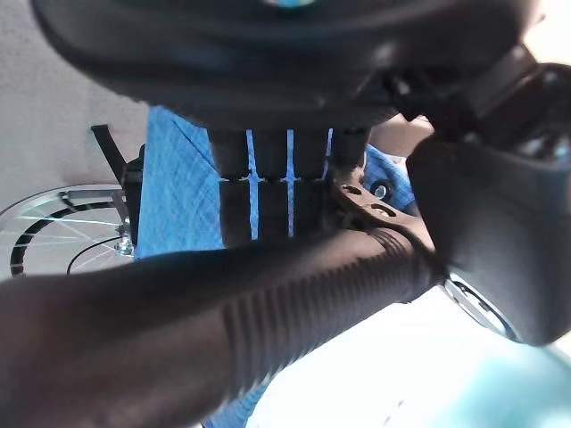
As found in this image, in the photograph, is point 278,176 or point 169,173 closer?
point 278,176

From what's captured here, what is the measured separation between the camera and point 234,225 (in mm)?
134

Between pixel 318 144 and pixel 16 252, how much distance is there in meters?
1.00

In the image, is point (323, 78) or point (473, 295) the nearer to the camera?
point (323, 78)

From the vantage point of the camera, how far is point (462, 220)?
2.68 inches

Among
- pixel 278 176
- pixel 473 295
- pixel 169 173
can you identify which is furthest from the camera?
pixel 169 173

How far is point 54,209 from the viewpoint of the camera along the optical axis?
74.0cm

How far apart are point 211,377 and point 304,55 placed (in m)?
0.06

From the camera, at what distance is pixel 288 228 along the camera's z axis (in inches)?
5.06

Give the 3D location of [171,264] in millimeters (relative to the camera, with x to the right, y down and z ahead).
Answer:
(-28, 9, 60)

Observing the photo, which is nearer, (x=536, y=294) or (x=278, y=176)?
(x=536, y=294)

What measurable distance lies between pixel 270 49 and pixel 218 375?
2.45 inches

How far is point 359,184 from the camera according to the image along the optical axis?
0.12 m

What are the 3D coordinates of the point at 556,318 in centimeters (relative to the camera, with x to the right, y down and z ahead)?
(6.1, 2.2, 6.3)

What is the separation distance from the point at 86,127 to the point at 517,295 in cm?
89.5

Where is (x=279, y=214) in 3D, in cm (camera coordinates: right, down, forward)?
(-0.9, -0.5, 13.0)

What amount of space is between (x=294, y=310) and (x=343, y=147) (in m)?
0.09

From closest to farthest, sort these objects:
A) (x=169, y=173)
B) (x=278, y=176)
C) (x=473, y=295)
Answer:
(x=473, y=295), (x=278, y=176), (x=169, y=173)

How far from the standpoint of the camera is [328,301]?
66mm

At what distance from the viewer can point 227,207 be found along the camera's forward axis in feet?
0.44

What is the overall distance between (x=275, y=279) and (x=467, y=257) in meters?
0.05

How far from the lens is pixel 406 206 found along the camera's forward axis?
147 millimetres

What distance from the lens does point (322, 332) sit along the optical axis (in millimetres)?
65
